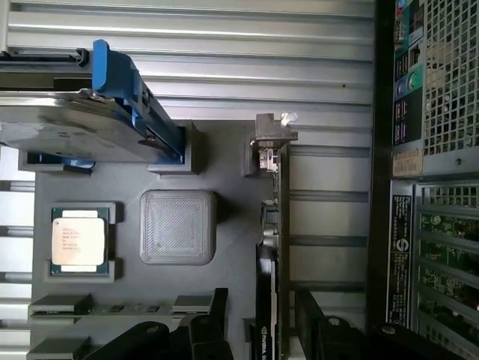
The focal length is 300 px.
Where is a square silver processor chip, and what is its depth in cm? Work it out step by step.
Location: (77, 236)
Endpoints: (52, 241), (105, 241)
Apparent size = 105 - 52 = 53 px
Physical size ≈ 4.2 cm
Depth = focal length × physical size / apparent size = 300 × 4.2 / 53 = 23.8 cm
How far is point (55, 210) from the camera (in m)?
0.239
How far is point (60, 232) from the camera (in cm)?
23.4
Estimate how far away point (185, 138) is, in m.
0.215
